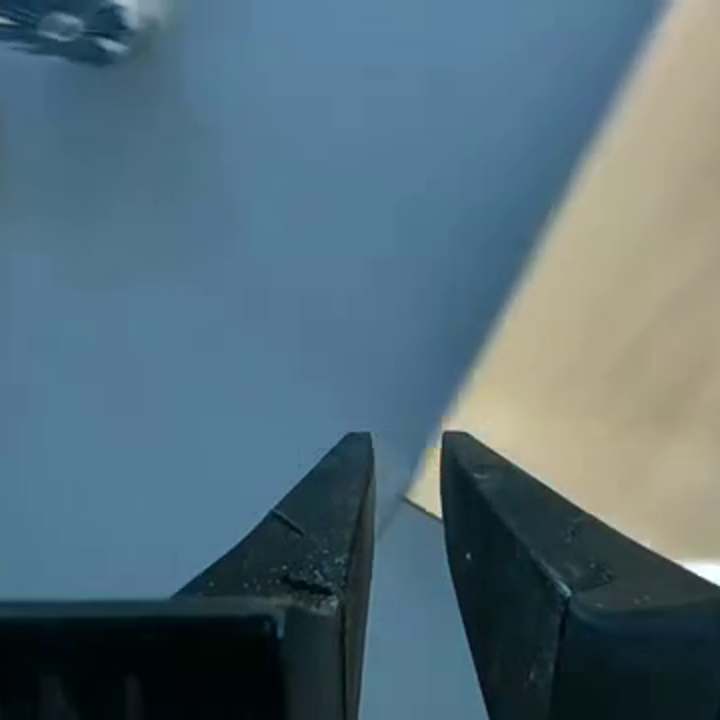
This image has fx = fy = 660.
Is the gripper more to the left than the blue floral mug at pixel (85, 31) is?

no

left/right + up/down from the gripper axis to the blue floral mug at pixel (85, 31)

The gripper should go 0.14 m to the left and 0.09 m up.

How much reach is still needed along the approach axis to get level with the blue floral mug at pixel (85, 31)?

0.25 m or so.

